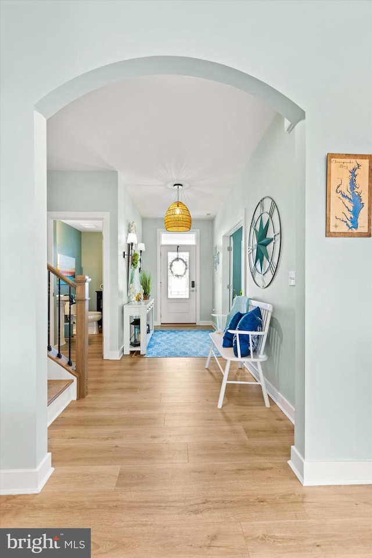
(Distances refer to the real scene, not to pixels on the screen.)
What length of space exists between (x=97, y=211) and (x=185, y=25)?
2.98 metres

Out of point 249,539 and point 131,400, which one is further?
point 131,400

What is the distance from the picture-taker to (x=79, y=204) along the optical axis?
13.8 feet

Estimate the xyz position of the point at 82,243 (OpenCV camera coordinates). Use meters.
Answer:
(-2.59, -0.89, 7.34)

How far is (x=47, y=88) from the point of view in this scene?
155 centimetres

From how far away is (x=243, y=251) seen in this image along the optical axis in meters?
3.88

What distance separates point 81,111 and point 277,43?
185 cm

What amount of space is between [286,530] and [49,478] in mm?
1261

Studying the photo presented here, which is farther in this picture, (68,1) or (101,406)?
(101,406)

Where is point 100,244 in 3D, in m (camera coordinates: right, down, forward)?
(-2.16, -0.86, 7.41)

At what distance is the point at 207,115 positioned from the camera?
2.80m

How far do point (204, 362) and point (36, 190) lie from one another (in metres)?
3.11

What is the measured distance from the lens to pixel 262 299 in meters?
3.15

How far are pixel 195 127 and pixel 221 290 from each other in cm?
344

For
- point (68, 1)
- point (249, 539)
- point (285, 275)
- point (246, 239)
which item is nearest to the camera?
point (249, 539)

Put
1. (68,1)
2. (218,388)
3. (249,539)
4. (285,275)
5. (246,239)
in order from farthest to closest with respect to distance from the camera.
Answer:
(246,239), (218,388), (285,275), (68,1), (249,539)

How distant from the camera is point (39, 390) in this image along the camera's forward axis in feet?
5.27

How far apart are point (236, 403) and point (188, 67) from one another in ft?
8.47

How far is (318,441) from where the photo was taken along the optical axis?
162 centimetres

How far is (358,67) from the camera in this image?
161 centimetres

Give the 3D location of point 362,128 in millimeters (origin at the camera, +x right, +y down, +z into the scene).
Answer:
(969, -825, 1614)

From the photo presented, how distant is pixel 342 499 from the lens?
1494 mm

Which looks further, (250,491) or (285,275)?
(285,275)
